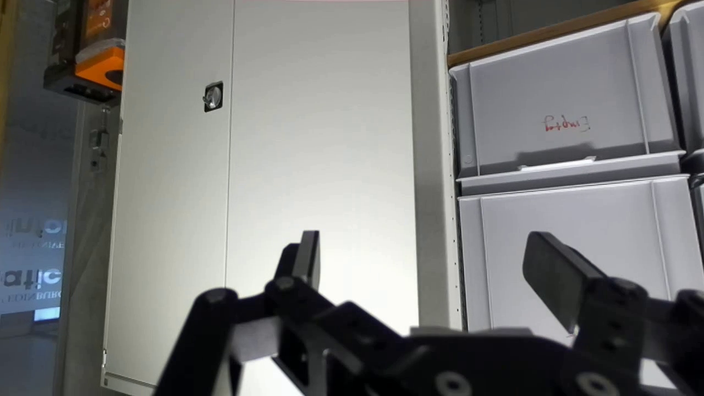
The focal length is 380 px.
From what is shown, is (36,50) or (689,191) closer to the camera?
(689,191)

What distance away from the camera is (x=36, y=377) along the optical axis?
82.39 inches

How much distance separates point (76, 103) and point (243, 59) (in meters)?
1.669

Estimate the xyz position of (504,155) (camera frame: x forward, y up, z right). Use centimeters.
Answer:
(80.1, 8.8, 33.5)

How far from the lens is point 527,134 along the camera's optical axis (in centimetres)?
78.2

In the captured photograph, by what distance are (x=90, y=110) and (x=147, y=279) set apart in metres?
1.429

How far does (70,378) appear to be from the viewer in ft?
6.812

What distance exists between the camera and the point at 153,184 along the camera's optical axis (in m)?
1.376

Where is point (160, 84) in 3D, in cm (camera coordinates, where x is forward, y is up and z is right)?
(141.7, 42.5, -69.8)

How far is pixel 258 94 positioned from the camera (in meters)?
1.154

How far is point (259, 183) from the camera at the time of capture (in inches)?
43.65

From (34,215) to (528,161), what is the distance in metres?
2.498

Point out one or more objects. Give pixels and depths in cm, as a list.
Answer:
- grey box (555, 110): 76.2 cm

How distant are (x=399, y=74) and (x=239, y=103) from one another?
0.540 m

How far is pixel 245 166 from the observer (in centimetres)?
114.8

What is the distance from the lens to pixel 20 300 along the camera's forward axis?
204.1 centimetres

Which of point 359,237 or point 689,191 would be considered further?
point 359,237

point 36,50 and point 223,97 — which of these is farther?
point 36,50
